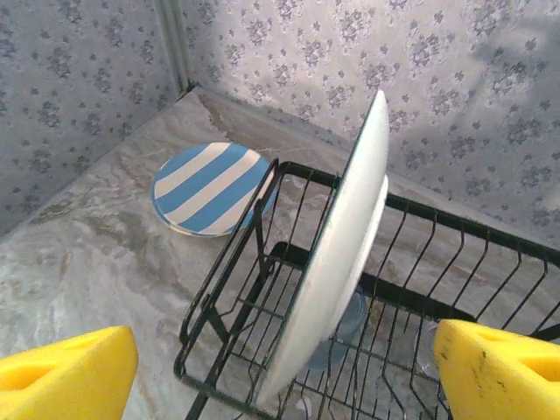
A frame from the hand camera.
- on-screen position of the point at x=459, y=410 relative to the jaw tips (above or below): below
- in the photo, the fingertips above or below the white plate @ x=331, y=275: below
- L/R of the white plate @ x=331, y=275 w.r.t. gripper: right
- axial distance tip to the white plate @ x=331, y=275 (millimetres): 41
